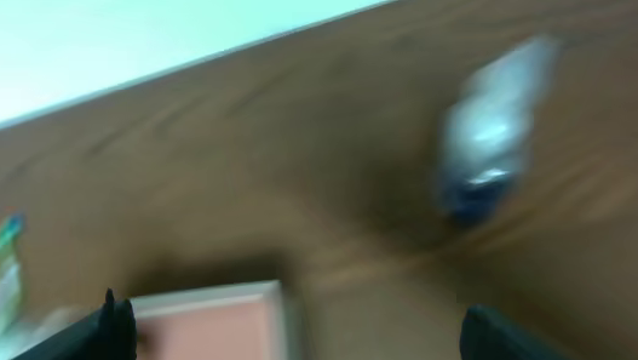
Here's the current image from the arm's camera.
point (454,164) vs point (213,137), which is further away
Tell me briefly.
Point (213,137), I'd say.
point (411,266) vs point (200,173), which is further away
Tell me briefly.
Point (200,173), I'd say.
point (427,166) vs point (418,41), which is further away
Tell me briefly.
Point (418,41), I'd say.
